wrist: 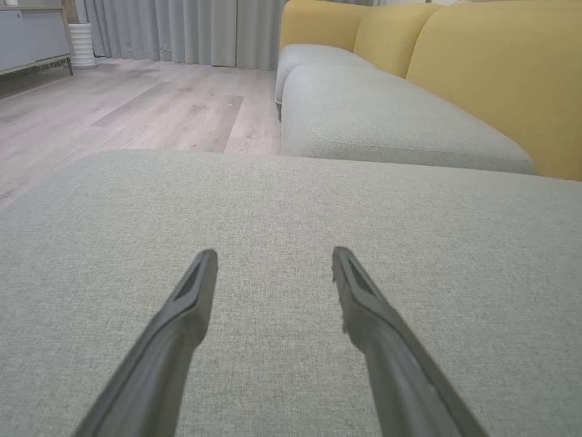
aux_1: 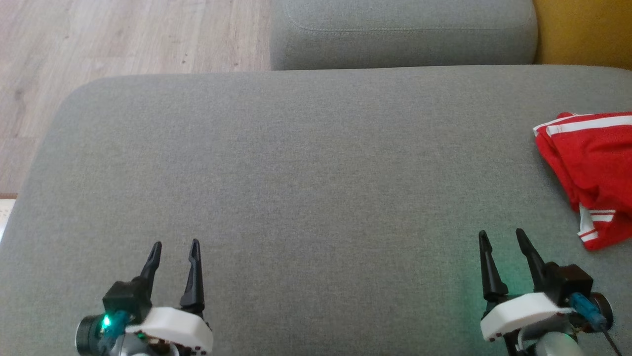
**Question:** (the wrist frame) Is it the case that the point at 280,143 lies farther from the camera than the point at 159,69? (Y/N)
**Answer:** N.

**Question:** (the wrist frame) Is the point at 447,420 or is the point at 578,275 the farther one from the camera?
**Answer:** point at 578,275

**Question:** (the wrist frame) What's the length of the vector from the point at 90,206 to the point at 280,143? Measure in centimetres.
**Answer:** 131.7

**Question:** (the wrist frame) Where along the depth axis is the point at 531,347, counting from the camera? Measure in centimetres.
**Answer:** 20.4

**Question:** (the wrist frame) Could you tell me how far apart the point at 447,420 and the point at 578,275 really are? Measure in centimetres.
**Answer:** 31.4

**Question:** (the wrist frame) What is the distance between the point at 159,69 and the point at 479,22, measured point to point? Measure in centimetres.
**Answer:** 283.9

